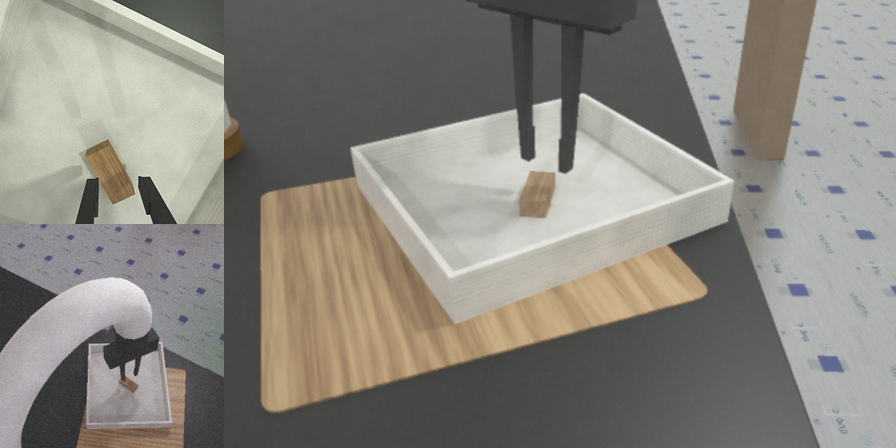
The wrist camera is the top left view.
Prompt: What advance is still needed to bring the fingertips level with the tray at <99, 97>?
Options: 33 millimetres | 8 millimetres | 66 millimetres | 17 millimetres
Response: 33 millimetres

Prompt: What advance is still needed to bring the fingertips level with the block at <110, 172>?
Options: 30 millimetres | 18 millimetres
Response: 18 millimetres

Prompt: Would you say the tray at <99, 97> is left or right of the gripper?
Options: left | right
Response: left

